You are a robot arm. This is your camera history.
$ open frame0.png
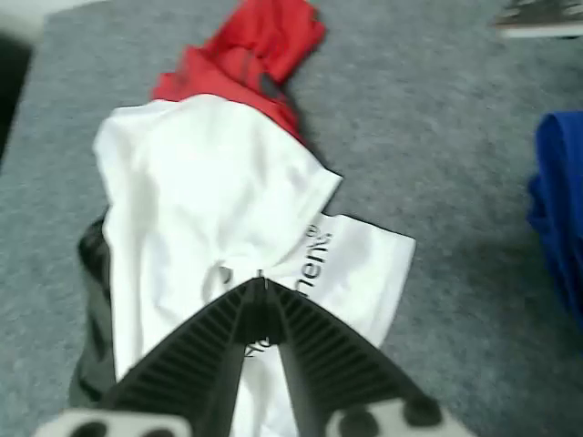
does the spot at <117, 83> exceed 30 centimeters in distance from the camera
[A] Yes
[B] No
A
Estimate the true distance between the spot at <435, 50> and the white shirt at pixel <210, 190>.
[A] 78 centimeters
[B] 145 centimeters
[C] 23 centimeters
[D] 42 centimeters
C
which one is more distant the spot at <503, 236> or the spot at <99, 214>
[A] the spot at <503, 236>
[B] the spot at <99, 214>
B
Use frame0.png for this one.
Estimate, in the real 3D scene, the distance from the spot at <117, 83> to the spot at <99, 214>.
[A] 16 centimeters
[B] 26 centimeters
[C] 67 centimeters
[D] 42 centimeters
A
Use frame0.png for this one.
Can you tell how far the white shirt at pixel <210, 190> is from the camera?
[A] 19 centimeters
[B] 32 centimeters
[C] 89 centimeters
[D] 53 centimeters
B
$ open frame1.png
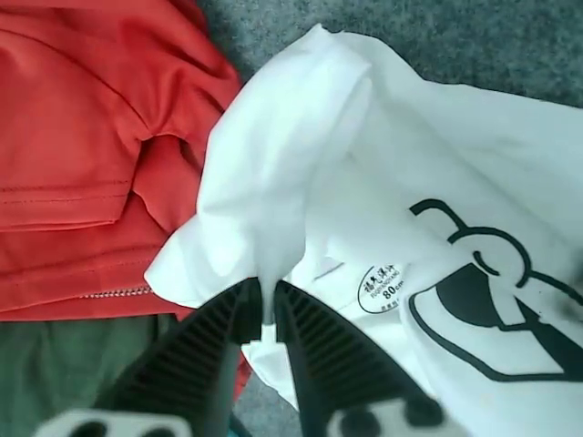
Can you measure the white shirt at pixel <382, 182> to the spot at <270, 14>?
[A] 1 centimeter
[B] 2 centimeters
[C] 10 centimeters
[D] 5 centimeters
C
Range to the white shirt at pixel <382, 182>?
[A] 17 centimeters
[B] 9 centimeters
A
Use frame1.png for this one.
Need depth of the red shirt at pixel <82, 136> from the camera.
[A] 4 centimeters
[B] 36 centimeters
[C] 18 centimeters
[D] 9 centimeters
C
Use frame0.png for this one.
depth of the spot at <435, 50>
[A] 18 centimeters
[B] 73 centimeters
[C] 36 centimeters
C
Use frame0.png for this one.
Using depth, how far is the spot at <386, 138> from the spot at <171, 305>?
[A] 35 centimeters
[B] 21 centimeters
B
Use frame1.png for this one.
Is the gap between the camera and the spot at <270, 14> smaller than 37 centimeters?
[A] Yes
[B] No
A
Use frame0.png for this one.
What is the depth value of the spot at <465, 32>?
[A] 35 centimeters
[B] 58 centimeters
A
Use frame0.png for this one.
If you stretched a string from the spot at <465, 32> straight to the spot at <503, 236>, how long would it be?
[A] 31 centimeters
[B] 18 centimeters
B
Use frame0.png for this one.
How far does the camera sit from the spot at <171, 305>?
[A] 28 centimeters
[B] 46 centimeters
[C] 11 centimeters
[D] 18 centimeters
A
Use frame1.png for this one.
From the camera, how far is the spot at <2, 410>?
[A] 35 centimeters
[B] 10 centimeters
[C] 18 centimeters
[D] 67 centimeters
C
